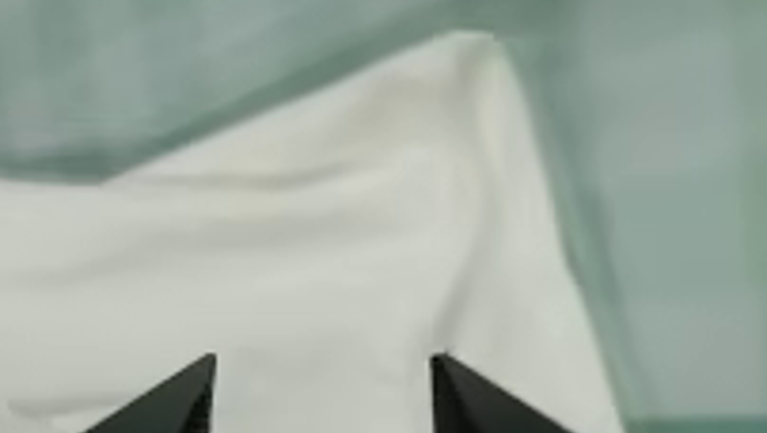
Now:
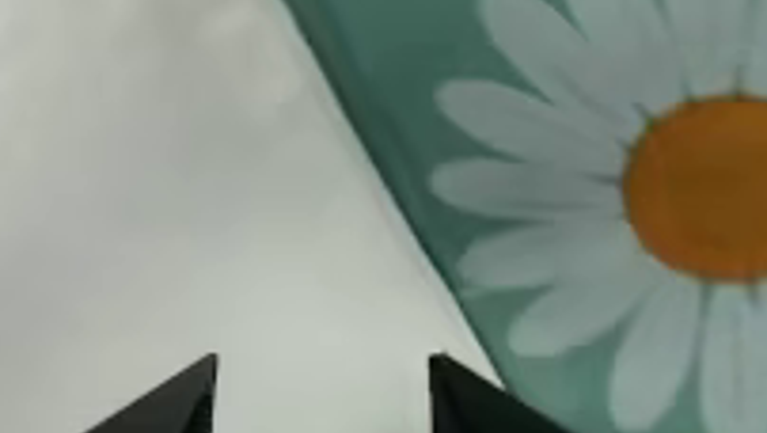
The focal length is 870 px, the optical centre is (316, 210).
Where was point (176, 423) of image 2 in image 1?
on the gripper
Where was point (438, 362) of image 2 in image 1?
on the gripper
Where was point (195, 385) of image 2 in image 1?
on the gripper
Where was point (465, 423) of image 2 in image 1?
on the gripper
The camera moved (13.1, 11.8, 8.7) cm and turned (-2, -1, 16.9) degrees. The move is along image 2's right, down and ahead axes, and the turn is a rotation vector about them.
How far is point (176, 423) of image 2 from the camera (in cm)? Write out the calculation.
Match in image 1: it moves with the camera, so can't triangulate
Depth by eye: about 15.5 cm
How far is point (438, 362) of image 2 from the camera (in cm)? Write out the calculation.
Match in image 1: it moves with the camera, so can't triangulate
Depth by eye: about 19.0 cm
